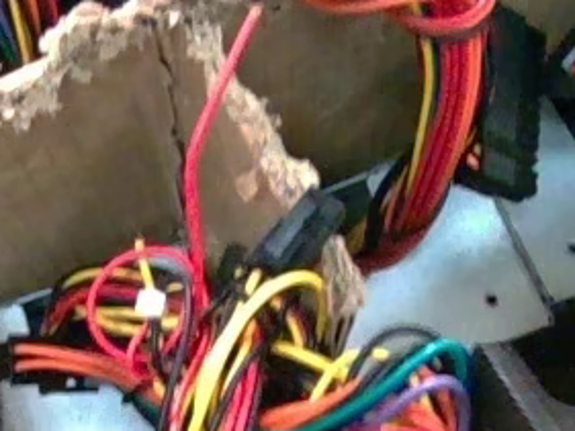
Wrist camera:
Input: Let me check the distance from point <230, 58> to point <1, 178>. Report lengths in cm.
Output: Just about 6.5cm.
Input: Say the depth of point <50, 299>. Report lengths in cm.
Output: Depth: 23.3cm.
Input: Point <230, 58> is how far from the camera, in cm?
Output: Roughly 17.7cm from the viewpoint.
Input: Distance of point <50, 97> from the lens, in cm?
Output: Close to 18.8cm.
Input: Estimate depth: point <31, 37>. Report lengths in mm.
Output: About 230mm from the camera.
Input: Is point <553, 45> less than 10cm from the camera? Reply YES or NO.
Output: NO
